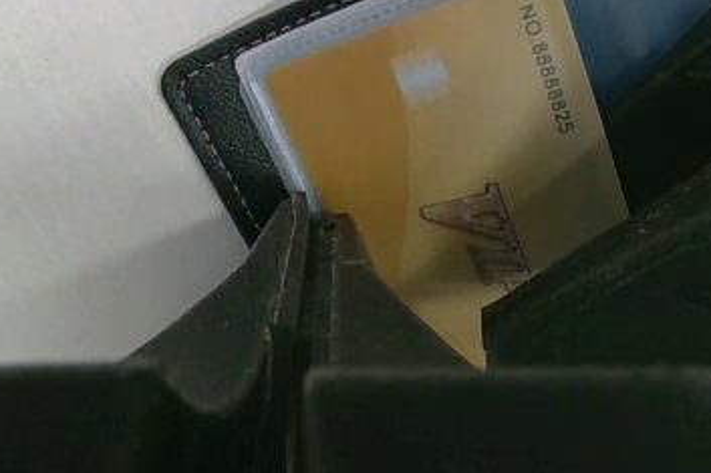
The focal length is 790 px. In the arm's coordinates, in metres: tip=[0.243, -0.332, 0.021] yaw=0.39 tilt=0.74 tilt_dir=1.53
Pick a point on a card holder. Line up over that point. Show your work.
Card holder: at (200, 83)
Spot straight below the gripper: (315, 221)
Error right in the picture: about -0.021 m
Error up in the picture: about 0.029 m
Picture right, in the arm's axes = (cos(yaw), sin(yaw)) = (cos(0.39), sin(0.39)) = (0.925, 0.380)
Picture up, in the arm's axes = (-sin(yaw), cos(yaw)) = (-0.380, 0.925)
Move = error right * picture right + error up * picture up = -0.021 * (0.925, 0.380) + 0.029 * (-0.380, 0.925) = (-0.030, 0.019) m
Target = tip + move = (0.243, -0.332) + (-0.030, 0.019) = (0.213, -0.313) m
Length of the move = sqrt((-0.030)^2 + 0.019^2) = 0.036 m
Lined up before moving (within 0.02 m)? 0.036 >= 0.02, so no
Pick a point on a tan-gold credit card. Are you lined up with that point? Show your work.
Tan-gold credit card: at (446, 127)
Spot straight below the gripper: (315, 221)
Error right in the picture: about 0.022 m
Error up in the picture: about 0.019 m
Picture right, in the arm's axes = (cos(yaw), sin(yaw)) = (cos(0.39), sin(0.39)) = (0.925, 0.380)
Picture up, in the arm's axes = (-sin(yaw), cos(yaw)) = (-0.380, 0.925)
Move = error right * picture right + error up * picture up = 0.022 * (0.925, 0.380) + 0.019 * (-0.380, 0.925) = (0.013, 0.026) m
Target = tip + move = (0.243, -0.332) + (0.013, 0.026) = (0.256, -0.306) m
Length of the move = sqrt(0.013^2 + 0.026^2) = 0.029 m
Lined up (within 0.02 m)? 0.029 >= 0.02, so no
